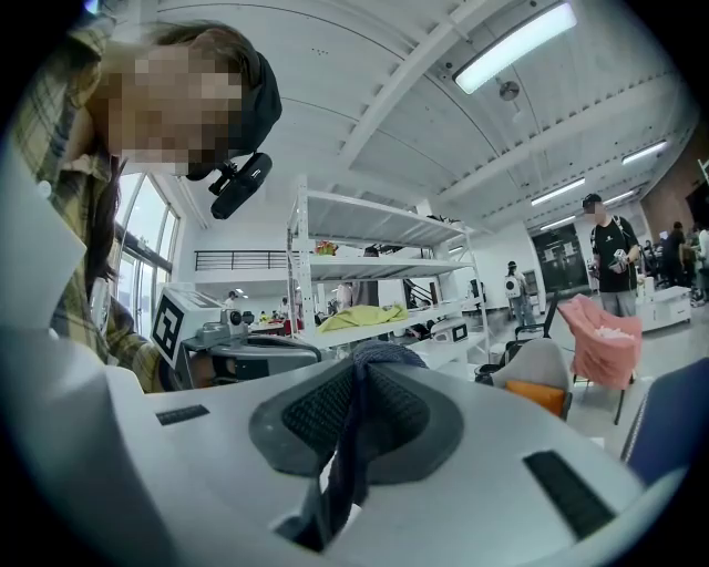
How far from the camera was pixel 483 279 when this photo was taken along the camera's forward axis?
4716mm

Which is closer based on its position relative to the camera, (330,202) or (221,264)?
(330,202)

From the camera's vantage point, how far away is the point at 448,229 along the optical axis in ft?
5.72

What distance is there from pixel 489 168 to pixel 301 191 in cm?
275.5

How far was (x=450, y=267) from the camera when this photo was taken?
163.4cm

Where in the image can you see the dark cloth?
(340, 474)

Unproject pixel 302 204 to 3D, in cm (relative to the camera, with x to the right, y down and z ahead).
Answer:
(-32.3, -42.9, 87.7)

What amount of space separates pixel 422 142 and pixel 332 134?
3.505ft

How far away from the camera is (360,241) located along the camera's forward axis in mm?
1769

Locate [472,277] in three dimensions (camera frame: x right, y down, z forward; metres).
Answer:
(3.793, -0.075, 5.010)

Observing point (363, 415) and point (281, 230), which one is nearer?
point (363, 415)

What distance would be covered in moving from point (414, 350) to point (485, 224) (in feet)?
14.55

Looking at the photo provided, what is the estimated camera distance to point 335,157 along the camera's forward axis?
1717 millimetres

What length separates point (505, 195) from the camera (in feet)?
8.75

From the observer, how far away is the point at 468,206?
319.0cm

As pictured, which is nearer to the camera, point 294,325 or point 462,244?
point 294,325

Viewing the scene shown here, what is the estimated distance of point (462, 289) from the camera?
5.12m

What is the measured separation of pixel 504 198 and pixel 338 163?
11.961 feet
